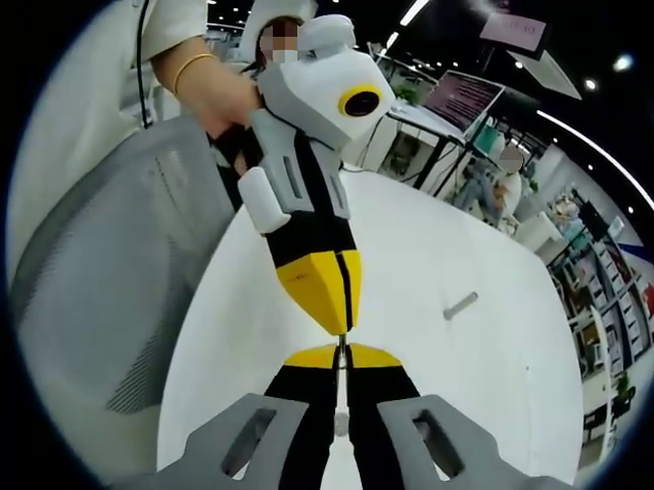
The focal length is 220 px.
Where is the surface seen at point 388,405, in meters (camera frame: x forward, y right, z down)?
(0.052, 0.016, 0.048)

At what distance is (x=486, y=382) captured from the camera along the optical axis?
228 mm

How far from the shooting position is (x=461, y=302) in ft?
0.87

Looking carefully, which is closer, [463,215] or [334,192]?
[334,192]

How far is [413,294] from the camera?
0.30m

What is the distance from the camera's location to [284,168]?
0.321 feet

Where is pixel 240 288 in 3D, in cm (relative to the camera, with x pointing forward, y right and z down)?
(22.3, -10.9, 4.4)

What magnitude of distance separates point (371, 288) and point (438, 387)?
165 millimetres

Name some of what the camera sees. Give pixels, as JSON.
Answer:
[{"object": "thin pale cotter pin", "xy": [339, 411]}]

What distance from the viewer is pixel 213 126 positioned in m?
0.11

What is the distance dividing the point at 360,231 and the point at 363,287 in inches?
4.24

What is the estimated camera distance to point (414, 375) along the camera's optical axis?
21.6 centimetres

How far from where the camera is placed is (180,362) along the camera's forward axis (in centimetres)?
14.4

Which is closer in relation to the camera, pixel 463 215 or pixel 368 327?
pixel 368 327

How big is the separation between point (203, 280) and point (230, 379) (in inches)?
4.48

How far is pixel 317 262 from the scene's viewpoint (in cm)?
9.8

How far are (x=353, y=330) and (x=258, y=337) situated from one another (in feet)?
0.35

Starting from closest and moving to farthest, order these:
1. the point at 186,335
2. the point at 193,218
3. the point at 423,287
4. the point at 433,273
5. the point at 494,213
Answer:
the point at 186,335 → the point at 193,218 → the point at 423,287 → the point at 433,273 → the point at 494,213
